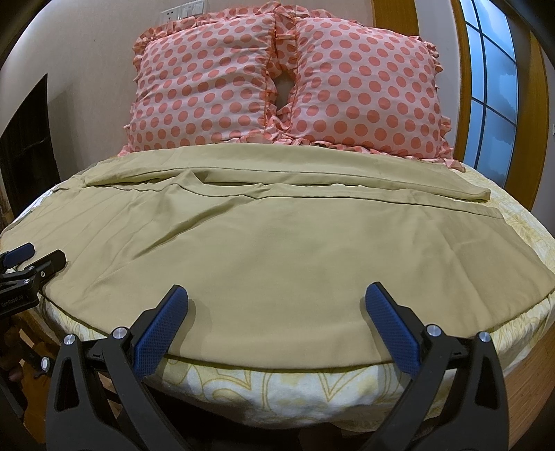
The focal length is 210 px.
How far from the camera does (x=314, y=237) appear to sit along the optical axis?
0.163 metres

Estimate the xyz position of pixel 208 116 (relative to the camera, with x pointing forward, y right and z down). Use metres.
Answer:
(0.439, -0.163, -0.261)

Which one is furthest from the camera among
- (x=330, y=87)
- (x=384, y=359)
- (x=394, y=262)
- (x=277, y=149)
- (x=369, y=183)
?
(x=330, y=87)

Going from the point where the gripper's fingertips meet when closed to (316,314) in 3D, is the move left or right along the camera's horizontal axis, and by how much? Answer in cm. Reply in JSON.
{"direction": "right", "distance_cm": 1.9}

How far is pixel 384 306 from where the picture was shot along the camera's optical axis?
0.279 feet

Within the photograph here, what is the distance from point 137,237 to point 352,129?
0.436m

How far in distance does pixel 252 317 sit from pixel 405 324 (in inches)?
2.92

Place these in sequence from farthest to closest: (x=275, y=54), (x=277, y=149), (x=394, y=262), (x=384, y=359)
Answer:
1. (x=275, y=54)
2. (x=277, y=149)
3. (x=394, y=262)
4. (x=384, y=359)

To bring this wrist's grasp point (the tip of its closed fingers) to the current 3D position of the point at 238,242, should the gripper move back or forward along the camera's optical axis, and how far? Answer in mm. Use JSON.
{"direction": "forward", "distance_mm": 30}

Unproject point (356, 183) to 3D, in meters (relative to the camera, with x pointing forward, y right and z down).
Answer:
(0.251, 0.098, -0.054)

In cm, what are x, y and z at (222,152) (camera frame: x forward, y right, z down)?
(31.7, -8.6, -11.7)

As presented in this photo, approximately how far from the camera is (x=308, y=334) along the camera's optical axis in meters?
0.094

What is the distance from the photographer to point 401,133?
0.379 m

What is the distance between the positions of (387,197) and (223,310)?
0.661ft

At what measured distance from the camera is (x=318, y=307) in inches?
4.26

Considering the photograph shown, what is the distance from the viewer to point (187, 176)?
24.2cm

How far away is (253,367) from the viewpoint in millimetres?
81

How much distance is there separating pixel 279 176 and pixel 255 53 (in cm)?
40.2

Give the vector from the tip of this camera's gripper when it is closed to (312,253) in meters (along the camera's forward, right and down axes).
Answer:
(0.018, 0.023, -0.018)

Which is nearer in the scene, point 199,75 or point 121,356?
point 121,356

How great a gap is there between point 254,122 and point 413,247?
434mm

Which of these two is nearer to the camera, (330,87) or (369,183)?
(369,183)

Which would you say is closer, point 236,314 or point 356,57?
point 236,314

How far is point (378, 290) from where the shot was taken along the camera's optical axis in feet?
0.312

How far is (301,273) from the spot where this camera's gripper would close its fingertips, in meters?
0.016

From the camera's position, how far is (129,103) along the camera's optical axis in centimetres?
53.7

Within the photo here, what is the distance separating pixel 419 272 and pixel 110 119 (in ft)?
3.206
